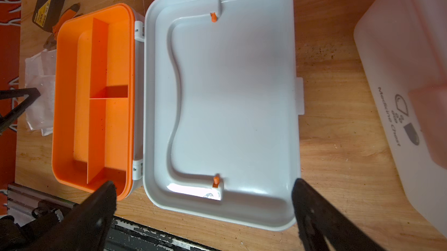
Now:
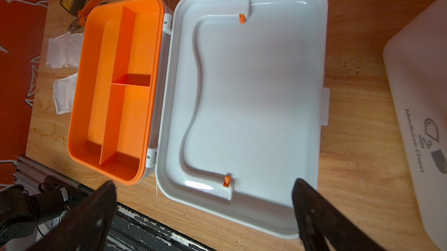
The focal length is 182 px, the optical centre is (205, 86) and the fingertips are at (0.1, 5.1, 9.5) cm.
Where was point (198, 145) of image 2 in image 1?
[185, 149]
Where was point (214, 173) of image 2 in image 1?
[203, 175]
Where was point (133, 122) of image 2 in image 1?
[117, 135]
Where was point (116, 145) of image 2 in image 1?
[103, 160]
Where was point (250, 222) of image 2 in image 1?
[243, 220]
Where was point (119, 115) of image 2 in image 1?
[102, 130]
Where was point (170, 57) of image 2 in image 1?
[145, 65]
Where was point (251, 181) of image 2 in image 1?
[239, 178]
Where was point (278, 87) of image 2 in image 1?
[255, 82]
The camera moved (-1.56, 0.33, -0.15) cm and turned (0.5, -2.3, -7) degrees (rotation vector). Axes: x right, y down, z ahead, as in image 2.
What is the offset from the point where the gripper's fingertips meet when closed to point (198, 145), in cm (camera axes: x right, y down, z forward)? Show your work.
Match in image 1: (185, 149)
Lens distortion: small
With the camera's turn undone = (185, 149) rotated by (-0.5, 2.3, 7) degrees = (185, 148)
Disparity in x = 185 − 198 = -13 px
Pixels from centre = 185 − 205 = -20 px
Depth = (focal length × move right − pixels from centre × move ahead) / disparity = (182 × (-1.56) − (-20) × (-0.15)) / (-13) = (-283.92 − 3) / (-13) = -286.92 / (-13) = 22.1 cm
Right of the camera ≈ -0.8 cm
Down from the camera ≈ 6.7 cm
From the fingertips = (right, down, depth) − fingertips = (-0.8, 6.7, 22.1) − (0.1, 5.1, 9.5) = (-0.9, 1.6, 12.6) cm
Would the fingertips close on that exact spot? no
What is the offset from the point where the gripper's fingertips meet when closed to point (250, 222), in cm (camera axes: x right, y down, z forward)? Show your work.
Match in image 1: (243, 220)
Lens distortion: small
With the camera's turn undone = (243, 220) rotated by (-0.5, 2.3, 7) degrees = (234, 228)
Disparity in x = 234 − 250 = -16 px
Pixels from centre = 234 − 205 = 29 px
Depth = (focal length × move right − pixels from centre × move ahead) / disparity = (182 × (-1.56) − 29 × (-0.15)) / (-16) = (-283.92 − (-4.35)) / (-16) = -279.57 / (-16) = 17.5 cm
Right of the camera ≈ 4.3 cm
Down from the camera ≈ 12.2 cm
From the fingertips = (right, down, depth) − fingertips = (4.3, 12.2, 17.5) − (0.1, 5.1, 9.5) = (4.2, 7.1, 8.0) cm
Would the fingertips close on that exact spot? no
